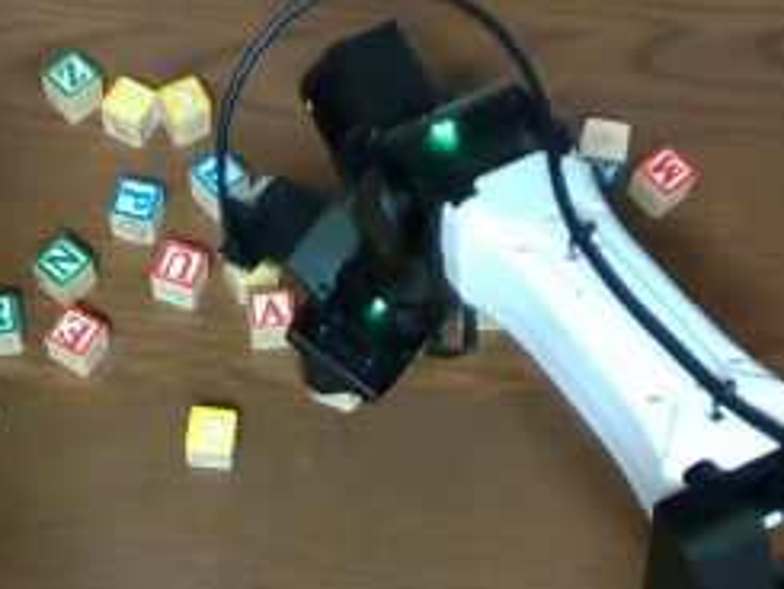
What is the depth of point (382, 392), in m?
0.793
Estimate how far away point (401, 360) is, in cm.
80.2
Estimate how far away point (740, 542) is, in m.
0.498
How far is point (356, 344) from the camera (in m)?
0.798
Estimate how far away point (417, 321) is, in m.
0.770
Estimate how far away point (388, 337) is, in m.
0.788
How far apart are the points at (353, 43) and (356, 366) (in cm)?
17.2
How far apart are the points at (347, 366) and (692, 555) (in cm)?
32.4
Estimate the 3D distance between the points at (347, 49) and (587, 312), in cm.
21.7
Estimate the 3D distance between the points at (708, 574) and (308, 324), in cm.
34.1
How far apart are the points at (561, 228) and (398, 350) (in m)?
0.214
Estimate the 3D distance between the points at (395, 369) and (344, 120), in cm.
14.3
